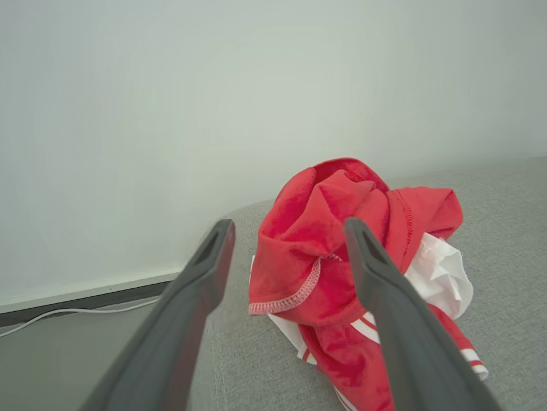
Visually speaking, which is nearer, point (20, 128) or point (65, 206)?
point (20, 128)

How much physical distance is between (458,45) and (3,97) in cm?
64.4

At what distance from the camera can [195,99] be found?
42.1 cm

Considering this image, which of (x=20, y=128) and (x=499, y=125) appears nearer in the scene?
(x=20, y=128)

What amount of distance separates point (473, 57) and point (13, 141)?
0.700 metres

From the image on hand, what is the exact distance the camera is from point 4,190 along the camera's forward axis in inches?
17.28

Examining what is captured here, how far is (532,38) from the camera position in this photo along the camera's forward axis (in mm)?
406

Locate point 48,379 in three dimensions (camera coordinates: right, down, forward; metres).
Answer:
(-0.347, 0.269, 0.426)

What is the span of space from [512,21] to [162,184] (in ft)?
1.985

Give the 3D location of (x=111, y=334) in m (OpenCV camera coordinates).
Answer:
(-0.284, 0.228, 0.495)

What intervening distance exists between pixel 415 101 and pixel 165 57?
389 millimetres

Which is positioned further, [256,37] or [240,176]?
[240,176]

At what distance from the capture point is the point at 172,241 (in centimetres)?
56.6

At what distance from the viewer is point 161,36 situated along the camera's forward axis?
361 mm

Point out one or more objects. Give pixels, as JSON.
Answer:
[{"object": "crumpled red garment", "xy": [336, 194]}, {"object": "light-grey upholstered seat", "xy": [541, 228]}]

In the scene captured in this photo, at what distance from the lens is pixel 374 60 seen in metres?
0.415

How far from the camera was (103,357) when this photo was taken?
461mm

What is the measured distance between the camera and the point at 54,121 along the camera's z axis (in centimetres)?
39.6
